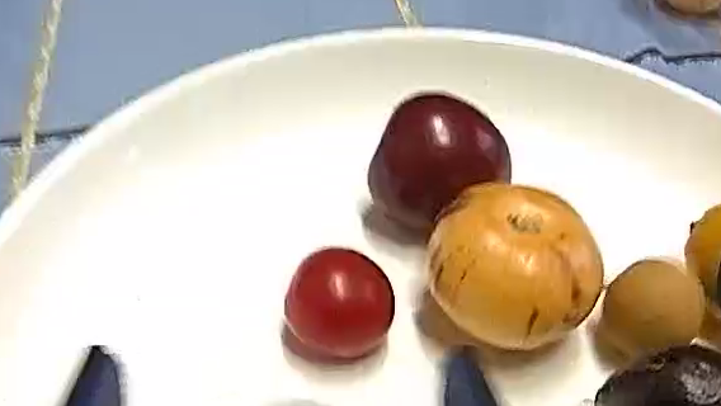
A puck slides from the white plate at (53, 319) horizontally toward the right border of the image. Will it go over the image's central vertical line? yes
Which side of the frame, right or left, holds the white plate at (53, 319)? left
